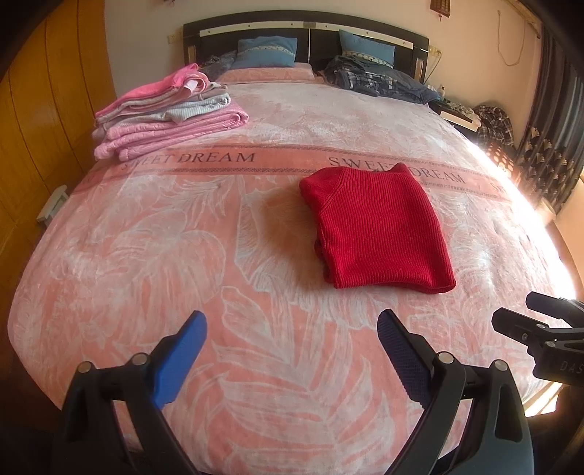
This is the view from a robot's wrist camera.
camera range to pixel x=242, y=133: 57.4 centimeters
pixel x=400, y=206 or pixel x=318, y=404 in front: pixel x=318, y=404
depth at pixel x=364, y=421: 18.3 centimeters
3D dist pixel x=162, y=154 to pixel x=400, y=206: 59.8 centimeters
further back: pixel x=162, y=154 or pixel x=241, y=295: pixel x=162, y=154
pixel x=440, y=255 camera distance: 28.2 centimeters
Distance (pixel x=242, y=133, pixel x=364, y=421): 68.7 centimeters
